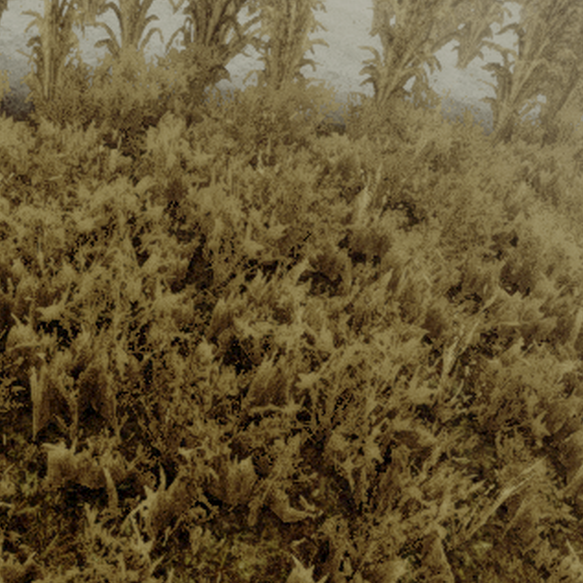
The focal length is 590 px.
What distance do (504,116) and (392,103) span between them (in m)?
1.80

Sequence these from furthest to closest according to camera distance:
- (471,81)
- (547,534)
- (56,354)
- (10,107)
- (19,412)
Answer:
(471,81) > (10,107) > (547,534) > (19,412) > (56,354)

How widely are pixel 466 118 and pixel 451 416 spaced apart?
8.82 feet

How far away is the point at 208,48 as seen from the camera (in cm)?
483

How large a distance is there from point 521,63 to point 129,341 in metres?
5.25

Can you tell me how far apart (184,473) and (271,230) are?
59.5 inches

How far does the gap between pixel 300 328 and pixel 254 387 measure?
433mm

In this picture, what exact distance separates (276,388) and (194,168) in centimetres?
190

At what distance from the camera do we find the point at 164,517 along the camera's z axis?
2666 mm

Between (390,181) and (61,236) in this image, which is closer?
(61,236)

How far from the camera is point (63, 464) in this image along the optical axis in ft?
8.58

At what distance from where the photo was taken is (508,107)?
20.8 ft

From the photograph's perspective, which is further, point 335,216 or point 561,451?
point 335,216

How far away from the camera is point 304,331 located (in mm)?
3402

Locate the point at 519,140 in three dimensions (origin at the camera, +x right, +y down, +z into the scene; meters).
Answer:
(2.42, -1.62, 6.11)

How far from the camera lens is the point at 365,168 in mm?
4807

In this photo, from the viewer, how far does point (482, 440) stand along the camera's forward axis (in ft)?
11.5

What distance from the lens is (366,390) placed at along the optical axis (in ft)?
9.18

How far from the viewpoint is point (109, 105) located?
415cm

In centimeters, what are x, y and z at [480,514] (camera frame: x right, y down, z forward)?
(83, 94, 288)

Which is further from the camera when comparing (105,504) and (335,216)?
(335,216)

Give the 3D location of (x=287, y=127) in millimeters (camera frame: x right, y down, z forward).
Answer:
(-32, -1435, 4932)

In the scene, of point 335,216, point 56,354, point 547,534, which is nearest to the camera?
point 56,354
